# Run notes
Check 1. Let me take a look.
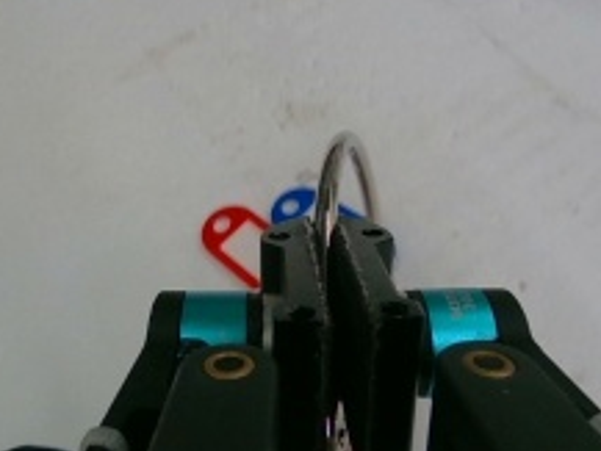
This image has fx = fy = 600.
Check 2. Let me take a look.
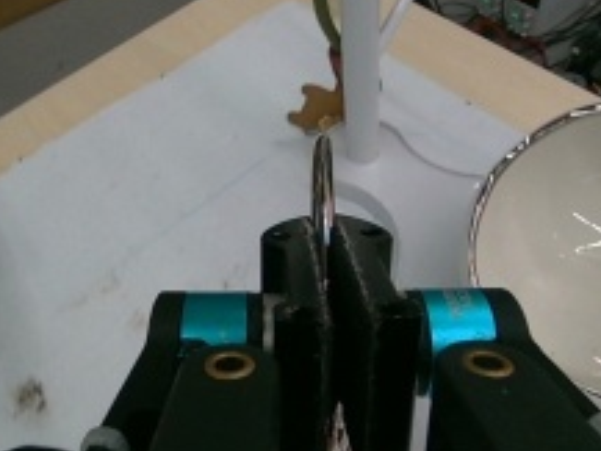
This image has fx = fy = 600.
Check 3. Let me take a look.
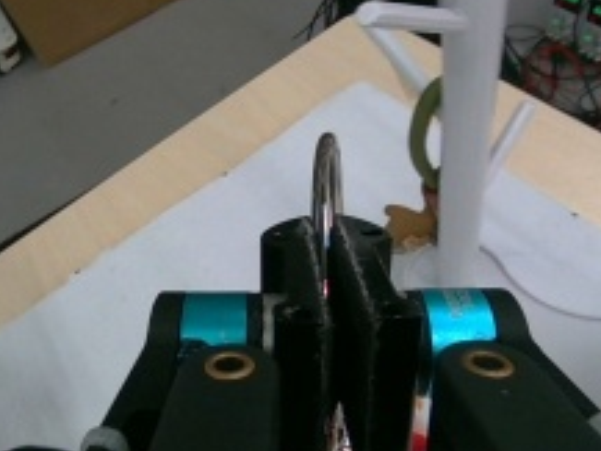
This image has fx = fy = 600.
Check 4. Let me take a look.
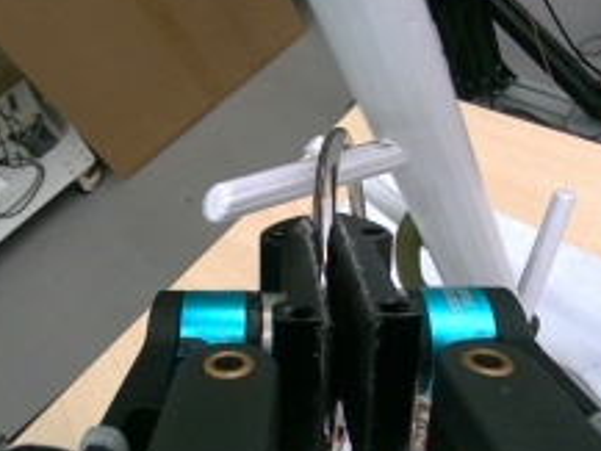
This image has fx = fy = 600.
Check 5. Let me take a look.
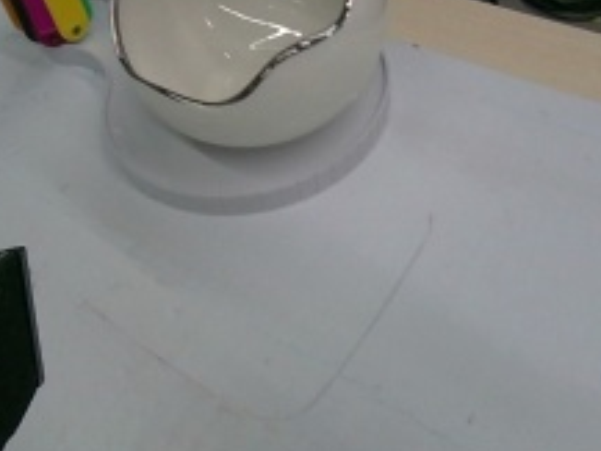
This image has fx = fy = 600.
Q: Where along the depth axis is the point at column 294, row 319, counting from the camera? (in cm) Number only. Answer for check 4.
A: 8.1
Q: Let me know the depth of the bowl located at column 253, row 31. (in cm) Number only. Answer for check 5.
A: 34.3
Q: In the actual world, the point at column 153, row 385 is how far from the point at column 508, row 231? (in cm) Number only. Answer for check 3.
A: 33.1
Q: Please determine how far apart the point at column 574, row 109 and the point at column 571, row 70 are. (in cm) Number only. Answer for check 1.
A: 2.0
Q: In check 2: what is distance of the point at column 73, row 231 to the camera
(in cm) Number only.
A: 39.3
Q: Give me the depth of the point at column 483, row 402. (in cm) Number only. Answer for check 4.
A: 6.3
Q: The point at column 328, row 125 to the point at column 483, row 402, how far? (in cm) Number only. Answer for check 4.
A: 155.2
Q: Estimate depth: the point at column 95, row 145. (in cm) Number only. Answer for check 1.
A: 24.4
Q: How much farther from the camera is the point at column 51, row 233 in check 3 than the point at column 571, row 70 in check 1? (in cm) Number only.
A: 22.2
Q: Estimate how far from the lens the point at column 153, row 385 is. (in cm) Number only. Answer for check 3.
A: 7.6
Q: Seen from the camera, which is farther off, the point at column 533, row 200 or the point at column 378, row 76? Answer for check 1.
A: point at column 378, row 76
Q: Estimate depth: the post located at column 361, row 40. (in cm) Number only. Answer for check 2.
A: 31.3
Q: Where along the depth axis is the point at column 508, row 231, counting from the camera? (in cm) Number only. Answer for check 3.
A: 37.4
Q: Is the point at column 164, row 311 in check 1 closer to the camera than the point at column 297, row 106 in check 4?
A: Yes
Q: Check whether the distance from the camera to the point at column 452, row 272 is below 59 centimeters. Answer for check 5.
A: Yes
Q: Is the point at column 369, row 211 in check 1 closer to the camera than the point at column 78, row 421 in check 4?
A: Yes
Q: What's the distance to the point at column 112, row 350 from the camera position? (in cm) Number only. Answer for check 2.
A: 33.8
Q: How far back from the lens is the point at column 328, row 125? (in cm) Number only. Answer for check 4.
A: 159.0
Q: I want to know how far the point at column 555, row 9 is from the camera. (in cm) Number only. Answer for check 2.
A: 137.1
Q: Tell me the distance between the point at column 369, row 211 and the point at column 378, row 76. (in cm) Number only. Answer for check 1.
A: 7.0
